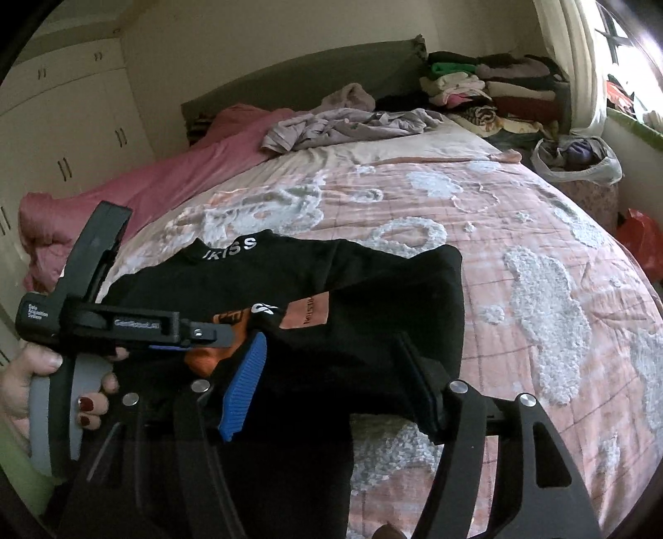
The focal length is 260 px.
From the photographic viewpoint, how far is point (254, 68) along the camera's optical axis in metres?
1.601

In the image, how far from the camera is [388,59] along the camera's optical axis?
1.357m

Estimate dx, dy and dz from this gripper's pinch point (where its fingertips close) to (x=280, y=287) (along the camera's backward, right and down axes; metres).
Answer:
(-0.136, -0.053, -0.020)

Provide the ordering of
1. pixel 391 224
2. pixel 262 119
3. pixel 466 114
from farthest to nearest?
pixel 262 119, pixel 466 114, pixel 391 224

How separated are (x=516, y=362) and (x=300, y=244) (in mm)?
268

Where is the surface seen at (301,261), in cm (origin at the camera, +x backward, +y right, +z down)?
(-29.3, -3.3, -1.3)

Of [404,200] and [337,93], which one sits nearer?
[404,200]

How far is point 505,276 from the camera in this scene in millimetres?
207

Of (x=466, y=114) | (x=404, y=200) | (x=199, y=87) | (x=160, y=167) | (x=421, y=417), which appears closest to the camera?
(x=421, y=417)

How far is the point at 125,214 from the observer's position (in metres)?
0.140

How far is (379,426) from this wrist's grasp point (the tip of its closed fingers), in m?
0.070

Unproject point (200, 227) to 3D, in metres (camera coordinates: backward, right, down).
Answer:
(-0.493, -0.279, -0.096)

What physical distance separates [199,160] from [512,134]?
5.317ft

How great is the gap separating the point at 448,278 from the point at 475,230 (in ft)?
0.513

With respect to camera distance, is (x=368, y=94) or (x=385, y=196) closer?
(x=385, y=196)

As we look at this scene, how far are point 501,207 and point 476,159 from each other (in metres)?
0.259

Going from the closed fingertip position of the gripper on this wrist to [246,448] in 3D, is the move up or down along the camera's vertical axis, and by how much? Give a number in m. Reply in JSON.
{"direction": "down", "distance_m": 0.083}

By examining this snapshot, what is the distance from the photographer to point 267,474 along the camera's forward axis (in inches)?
4.73

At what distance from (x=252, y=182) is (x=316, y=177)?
0.259 metres

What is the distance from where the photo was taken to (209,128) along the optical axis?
5.257 ft

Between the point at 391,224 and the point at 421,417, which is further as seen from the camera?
the point at 391,224

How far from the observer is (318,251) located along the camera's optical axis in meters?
0.297

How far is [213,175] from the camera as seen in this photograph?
84.1cm

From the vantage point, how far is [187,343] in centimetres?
14.5

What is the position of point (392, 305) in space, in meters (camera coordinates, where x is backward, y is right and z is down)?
(-0.180, 0.045, 0.024)

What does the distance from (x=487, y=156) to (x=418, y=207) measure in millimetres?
331

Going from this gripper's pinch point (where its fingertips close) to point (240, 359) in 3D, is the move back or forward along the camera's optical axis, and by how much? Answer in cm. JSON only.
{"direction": "back", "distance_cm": 3.9}
